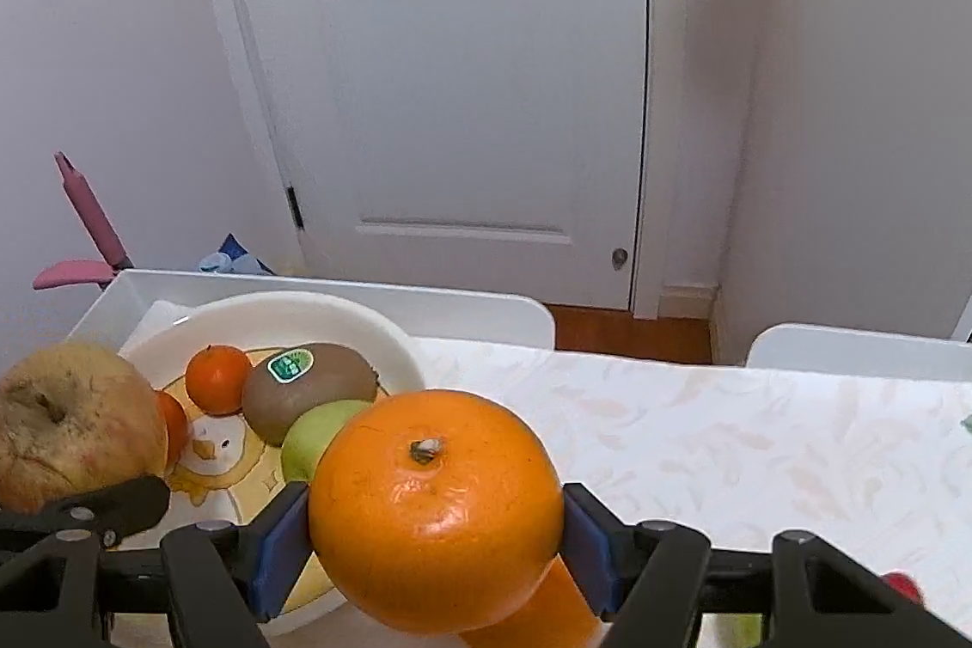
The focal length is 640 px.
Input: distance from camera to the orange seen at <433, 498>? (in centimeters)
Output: 11.4 cm
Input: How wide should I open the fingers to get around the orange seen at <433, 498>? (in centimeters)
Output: 5.0 cm
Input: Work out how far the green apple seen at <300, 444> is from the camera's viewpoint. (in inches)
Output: 9.8 in
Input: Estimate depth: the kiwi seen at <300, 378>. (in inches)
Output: 11.4 in
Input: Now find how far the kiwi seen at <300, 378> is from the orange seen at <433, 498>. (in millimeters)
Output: 186 mm
